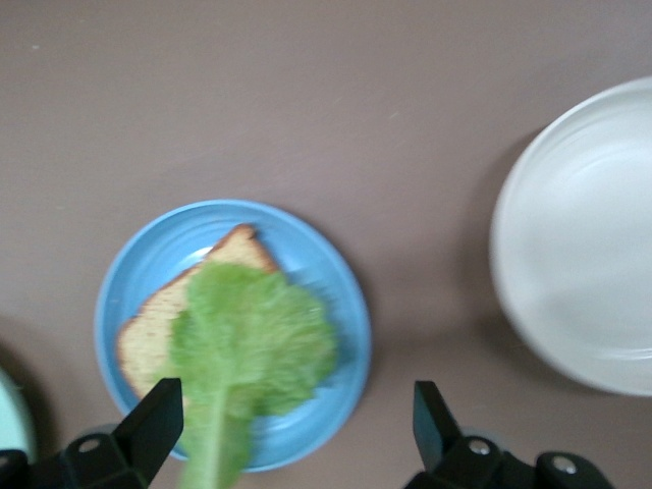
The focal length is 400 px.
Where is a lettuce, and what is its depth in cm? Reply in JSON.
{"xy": [252, 343], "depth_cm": 25.4}
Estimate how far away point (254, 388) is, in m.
0.253
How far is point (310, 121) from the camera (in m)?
0.282
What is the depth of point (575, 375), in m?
0.254
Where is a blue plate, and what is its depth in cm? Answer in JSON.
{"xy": [177, 238], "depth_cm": 28.5}
